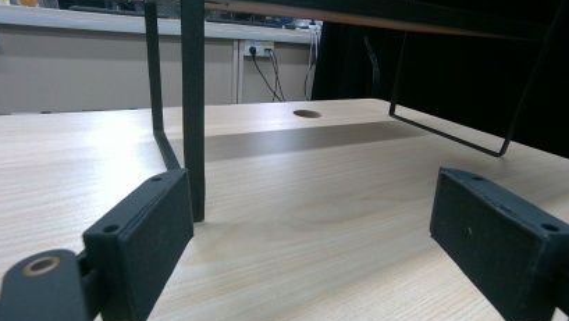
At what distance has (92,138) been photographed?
41.2 centimetres

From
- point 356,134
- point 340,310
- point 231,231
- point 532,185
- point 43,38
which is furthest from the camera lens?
point 43,38

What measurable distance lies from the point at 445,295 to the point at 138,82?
1.39m

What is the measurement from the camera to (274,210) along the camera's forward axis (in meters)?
0.28

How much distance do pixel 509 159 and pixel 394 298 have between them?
0.41 metres

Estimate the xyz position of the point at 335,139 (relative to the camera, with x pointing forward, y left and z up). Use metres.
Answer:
(0.490, -0.084, 0.034)

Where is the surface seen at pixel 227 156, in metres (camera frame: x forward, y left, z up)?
(0.391, 0.073, 0.005)

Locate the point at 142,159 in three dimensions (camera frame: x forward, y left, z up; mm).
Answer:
(366, 171, 2)

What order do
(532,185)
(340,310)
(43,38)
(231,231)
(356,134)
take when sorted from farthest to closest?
(43,38), (356,134), (532,185), (231,231), (340,310)

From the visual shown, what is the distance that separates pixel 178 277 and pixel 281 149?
0.26 meters

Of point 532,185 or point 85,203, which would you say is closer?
point 85,203

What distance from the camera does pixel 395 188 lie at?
34.6cm

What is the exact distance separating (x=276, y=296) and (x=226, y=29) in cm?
139.5

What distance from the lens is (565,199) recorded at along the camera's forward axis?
0.35 meters

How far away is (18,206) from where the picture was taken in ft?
0.84

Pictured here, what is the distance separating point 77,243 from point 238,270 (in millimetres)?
121

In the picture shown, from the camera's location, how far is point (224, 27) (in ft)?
4.72

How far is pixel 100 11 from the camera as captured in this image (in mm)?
1373

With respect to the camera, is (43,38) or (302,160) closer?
(302,160)

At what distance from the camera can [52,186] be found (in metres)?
0.29

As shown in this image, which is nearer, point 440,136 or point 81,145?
point 81,145

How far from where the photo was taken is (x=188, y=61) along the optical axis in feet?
0.64

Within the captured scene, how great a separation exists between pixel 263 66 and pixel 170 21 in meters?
0.46
